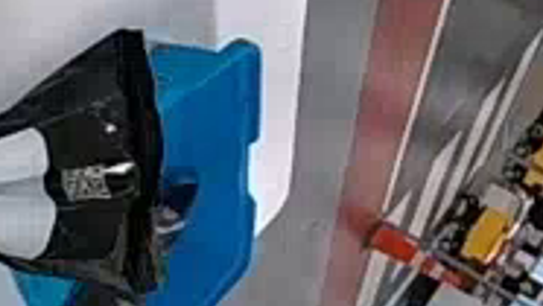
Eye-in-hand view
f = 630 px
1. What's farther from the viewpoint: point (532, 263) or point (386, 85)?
Point (532, 263).
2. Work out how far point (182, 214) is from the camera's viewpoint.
0.57 m.
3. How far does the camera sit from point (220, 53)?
0.45 m.
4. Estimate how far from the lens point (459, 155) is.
6.39 m.
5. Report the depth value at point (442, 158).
5.80 m.
